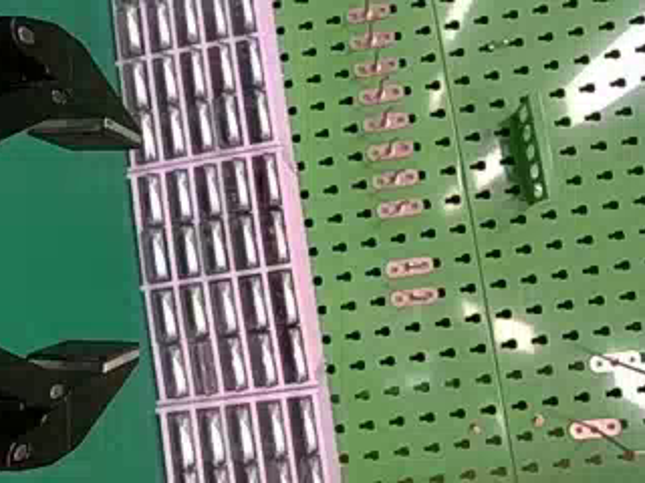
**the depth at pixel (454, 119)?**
73.7 cm

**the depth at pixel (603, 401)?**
68.2 cm

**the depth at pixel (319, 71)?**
76.6 cm

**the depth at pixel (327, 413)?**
65.2 cm

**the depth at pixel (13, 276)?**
39.2 cm

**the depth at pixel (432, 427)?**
70.8 cm

